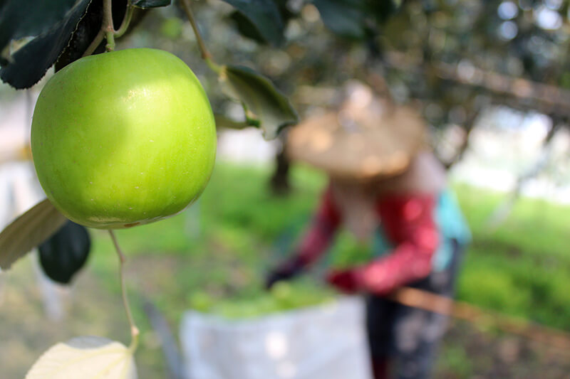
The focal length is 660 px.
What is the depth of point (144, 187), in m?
0.241
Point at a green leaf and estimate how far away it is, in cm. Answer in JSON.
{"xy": [85, 360], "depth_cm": 26.0}
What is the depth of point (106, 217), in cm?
24.3
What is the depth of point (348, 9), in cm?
34.3
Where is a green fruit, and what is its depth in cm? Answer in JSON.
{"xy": [122, 138], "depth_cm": 23.7}
